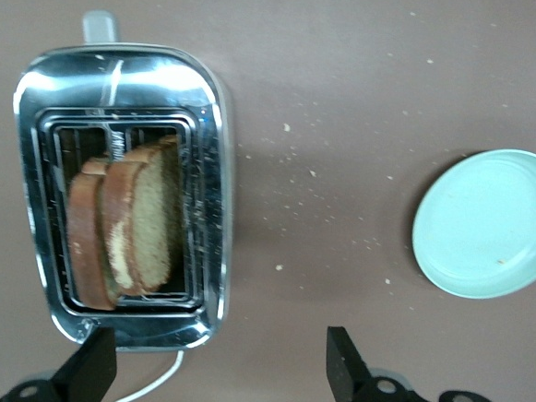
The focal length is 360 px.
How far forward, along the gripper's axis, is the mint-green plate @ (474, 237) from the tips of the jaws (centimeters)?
30.5 cm
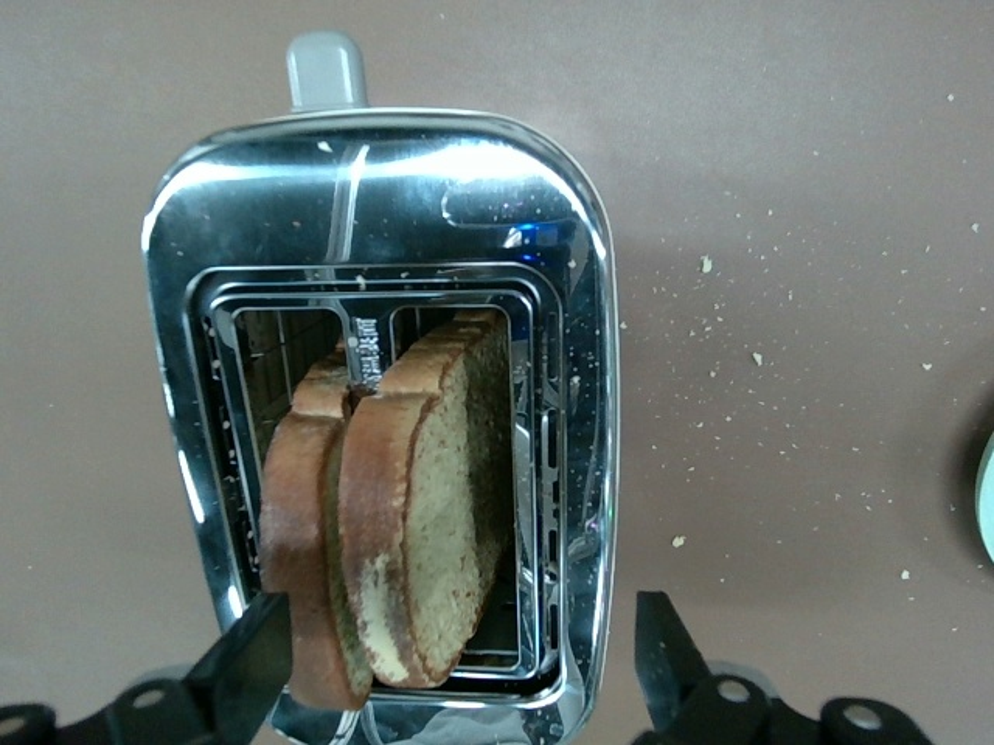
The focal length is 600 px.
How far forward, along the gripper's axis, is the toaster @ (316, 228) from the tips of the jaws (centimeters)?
2.0 cm
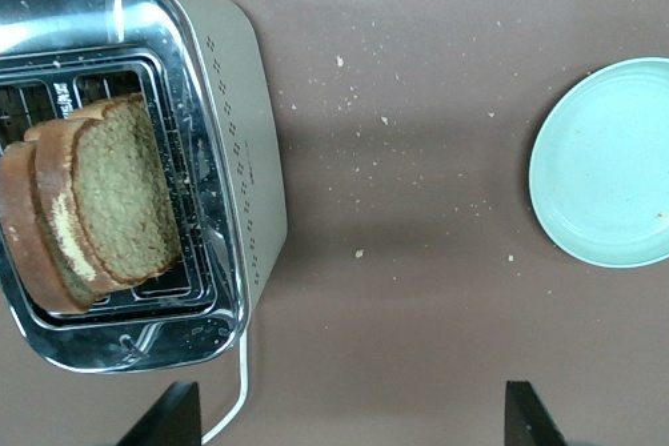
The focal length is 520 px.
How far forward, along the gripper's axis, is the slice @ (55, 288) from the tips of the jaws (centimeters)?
10.8 cm
